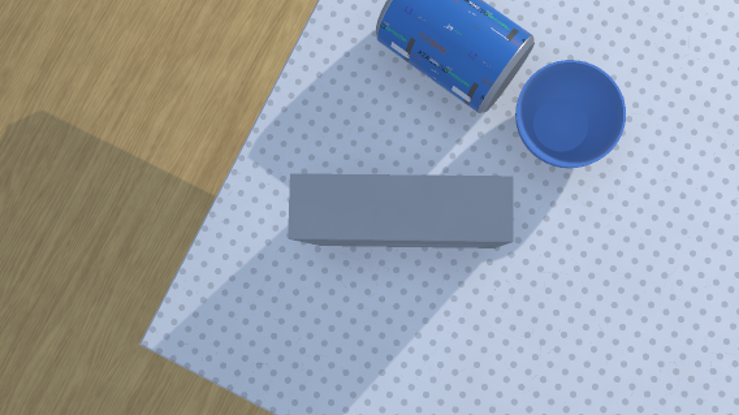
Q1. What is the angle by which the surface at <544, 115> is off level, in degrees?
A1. 1

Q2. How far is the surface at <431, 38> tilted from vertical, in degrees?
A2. 58

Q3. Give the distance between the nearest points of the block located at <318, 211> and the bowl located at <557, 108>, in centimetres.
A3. 4.0

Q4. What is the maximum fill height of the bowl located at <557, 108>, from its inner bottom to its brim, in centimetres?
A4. 4.1

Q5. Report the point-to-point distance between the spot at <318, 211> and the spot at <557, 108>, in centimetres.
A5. 24.0

